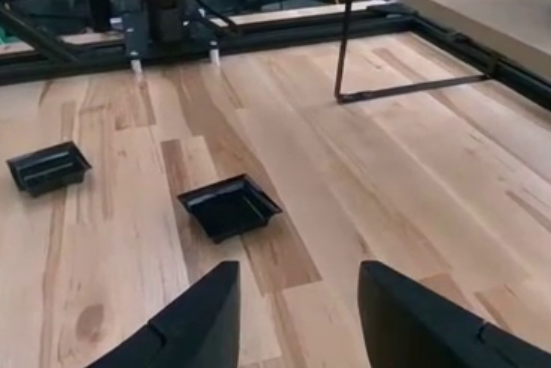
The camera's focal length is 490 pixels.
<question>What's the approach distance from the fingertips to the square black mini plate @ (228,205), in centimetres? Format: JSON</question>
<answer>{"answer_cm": 26.0}</answer>
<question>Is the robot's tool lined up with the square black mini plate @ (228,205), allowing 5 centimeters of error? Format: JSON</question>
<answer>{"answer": false}</answer>
